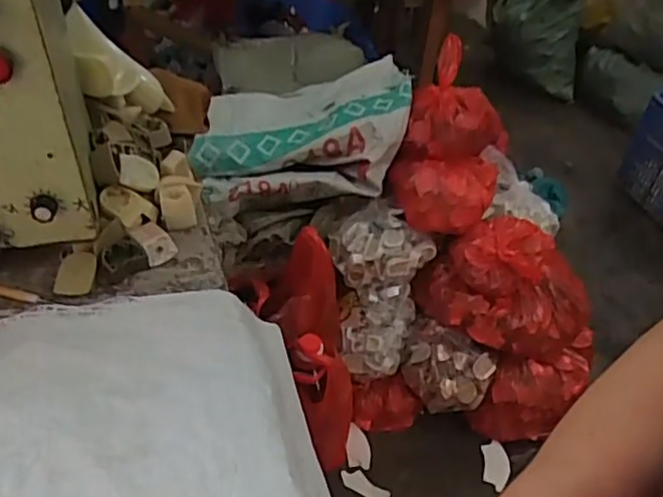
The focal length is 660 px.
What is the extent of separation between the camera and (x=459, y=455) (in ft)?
4.619

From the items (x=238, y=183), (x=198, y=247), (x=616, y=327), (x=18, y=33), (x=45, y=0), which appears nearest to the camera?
(x=18, y=33)

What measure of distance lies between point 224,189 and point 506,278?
1.916 ft

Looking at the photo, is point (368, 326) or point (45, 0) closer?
point (45, 0)

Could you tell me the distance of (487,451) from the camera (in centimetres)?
143.8

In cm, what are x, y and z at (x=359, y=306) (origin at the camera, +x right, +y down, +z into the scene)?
(5.8, 12.5, 138.5)

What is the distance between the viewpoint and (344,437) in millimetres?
1352

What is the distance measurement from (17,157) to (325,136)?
723mm

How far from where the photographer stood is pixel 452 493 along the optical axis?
1344 millimetres

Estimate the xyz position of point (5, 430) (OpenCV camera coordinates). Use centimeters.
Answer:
(-29.4, 16.4, 57.5)

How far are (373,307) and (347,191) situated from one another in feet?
0.801

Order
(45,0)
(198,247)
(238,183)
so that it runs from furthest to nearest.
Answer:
(238,183) > (198,247) > (45,0)

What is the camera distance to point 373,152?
131.7 cm

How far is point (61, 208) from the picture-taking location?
69.7 cm

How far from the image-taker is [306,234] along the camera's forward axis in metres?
1.225

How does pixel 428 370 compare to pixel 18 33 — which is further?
pixel 428 370

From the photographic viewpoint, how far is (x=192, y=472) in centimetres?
55.5

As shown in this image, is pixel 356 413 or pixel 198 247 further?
pixel 356 413

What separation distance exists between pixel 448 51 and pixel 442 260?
1.428 ft

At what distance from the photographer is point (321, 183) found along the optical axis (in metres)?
1.323

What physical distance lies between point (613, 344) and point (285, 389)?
1.390 meters

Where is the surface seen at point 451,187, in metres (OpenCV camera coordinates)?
(0.242, -0.118, 1.367)

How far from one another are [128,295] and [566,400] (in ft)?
3.442
